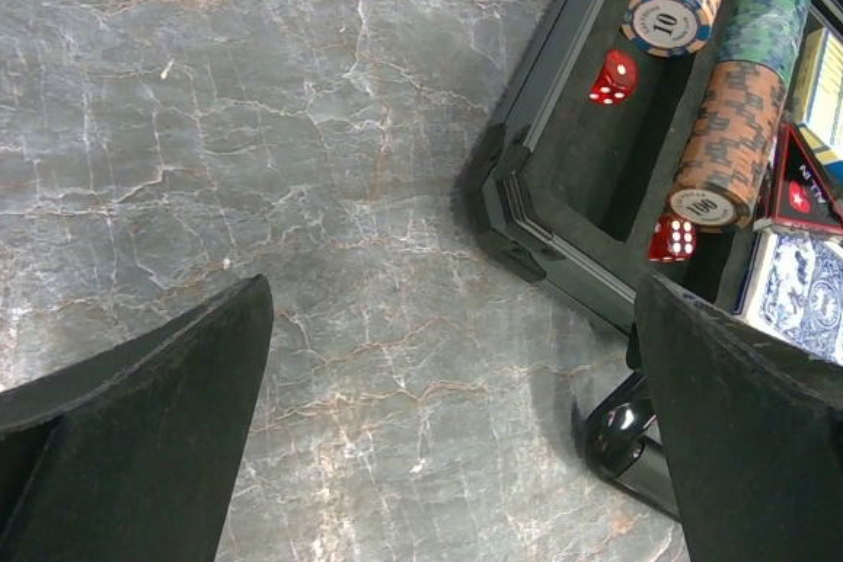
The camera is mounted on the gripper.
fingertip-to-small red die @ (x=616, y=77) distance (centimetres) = 15.2
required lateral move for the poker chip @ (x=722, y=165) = right
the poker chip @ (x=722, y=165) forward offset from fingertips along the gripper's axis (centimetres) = 9.8
